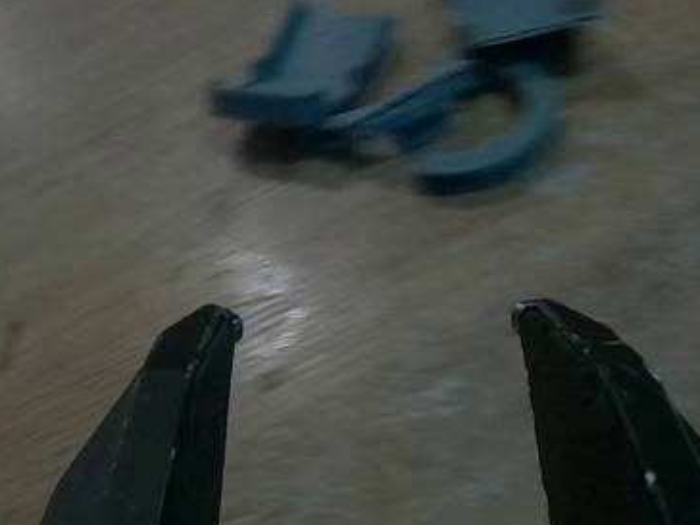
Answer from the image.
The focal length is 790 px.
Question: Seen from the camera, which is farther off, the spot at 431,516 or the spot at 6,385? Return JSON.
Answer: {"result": "spot at 6,385"}

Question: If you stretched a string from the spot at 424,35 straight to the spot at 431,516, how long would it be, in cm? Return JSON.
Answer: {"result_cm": 19.8}

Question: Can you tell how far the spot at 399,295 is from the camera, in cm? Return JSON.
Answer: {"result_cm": 23.2}

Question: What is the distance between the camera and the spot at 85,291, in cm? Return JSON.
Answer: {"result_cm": 26.7}

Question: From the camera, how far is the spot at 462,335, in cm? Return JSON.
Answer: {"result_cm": 21.7}

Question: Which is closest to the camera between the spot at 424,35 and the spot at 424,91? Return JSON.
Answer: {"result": "spot at 424,91"}

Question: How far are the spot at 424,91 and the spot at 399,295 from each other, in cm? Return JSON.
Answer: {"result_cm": 7.6}

